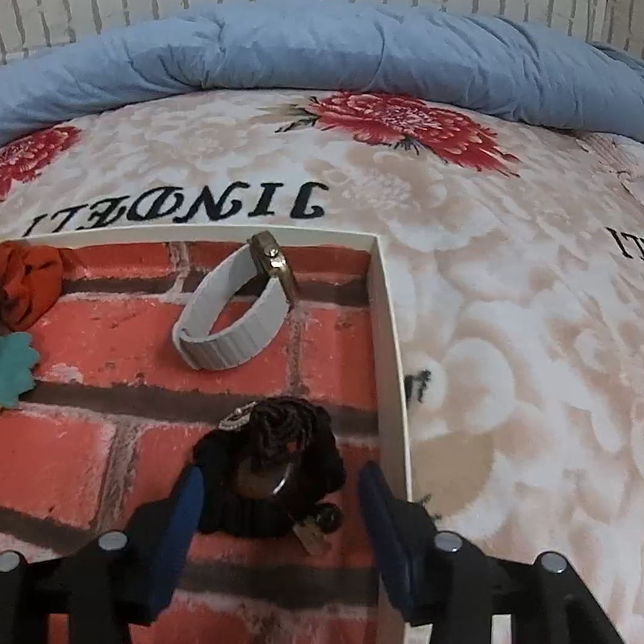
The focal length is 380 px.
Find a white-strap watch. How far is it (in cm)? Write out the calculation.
Pixel: (224, 348)
Edges: (182, 355), (289, 266)
Size in pixels = √((289 − 182)² + (355 − 266)²) = 139 px
Real size ≈ 6.6 cm
Depth = focal length × real size ÷ size in pixels = 380 × 6.6 ÷ 139 = 18.0 cm
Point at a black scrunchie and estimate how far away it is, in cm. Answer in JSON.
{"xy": [285, 428], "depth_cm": 13.8}
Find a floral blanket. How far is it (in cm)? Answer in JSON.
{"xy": [581, 329], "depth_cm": 19.0}
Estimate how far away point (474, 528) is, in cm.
14.0
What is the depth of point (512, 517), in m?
0.14
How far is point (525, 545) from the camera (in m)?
0.13
